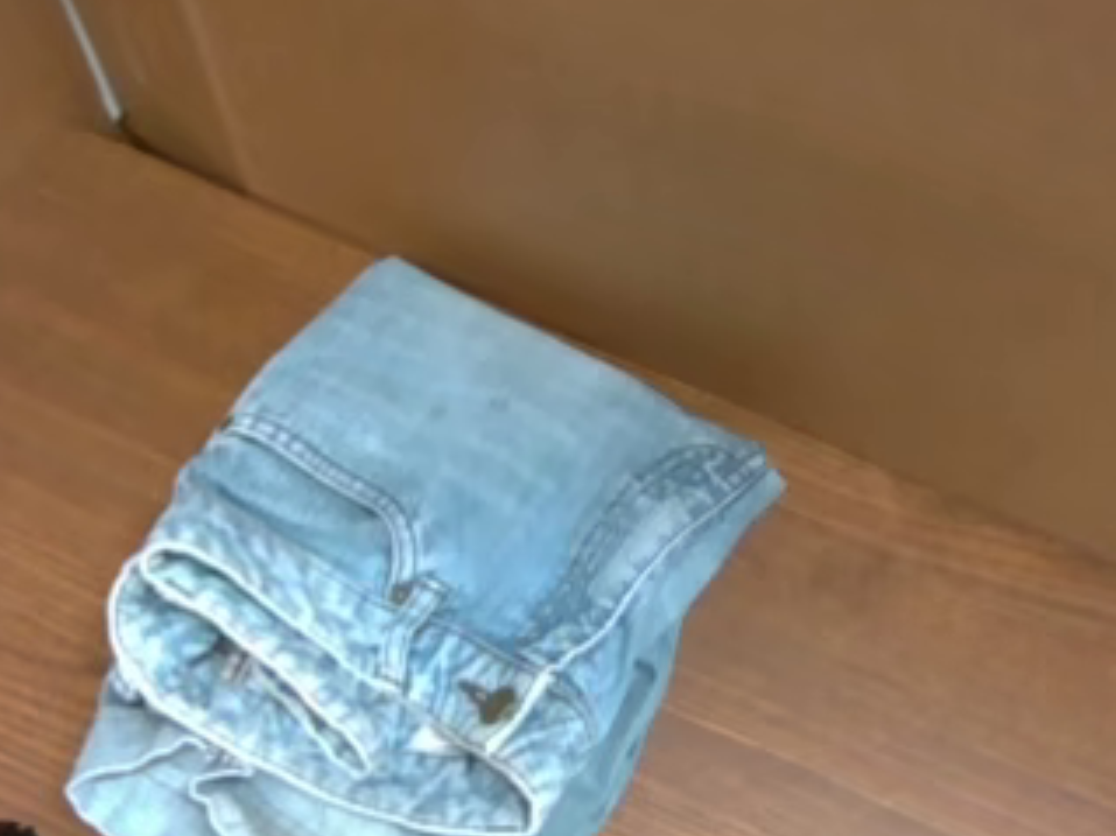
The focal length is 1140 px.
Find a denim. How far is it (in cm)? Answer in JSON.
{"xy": [446, 533], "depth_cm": 48.1}
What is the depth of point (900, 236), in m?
0.436
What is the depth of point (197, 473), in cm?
46.0
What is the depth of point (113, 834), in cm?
43.1
